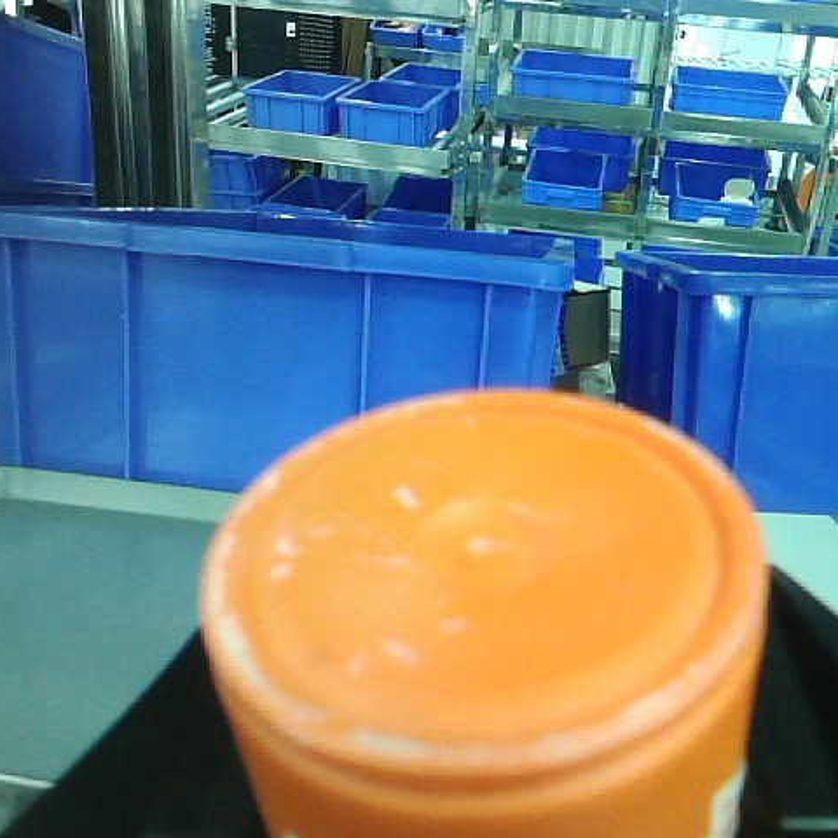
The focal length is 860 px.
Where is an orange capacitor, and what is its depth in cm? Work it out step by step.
Position in the image: (486, 594)
Endpoints: (201, 613), (765, 613)
Size in pixels = 765 − 201 = 564 px
Actual size ≈ 4.9 cm
Distance = focal length × actual size / size in pixels = 860 × 4.9 / 564 = 7.5 cm
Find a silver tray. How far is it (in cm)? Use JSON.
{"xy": [60, 578], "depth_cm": 42.2}
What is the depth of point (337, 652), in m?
0.07
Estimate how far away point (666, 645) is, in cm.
6.8
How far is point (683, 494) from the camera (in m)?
0.08
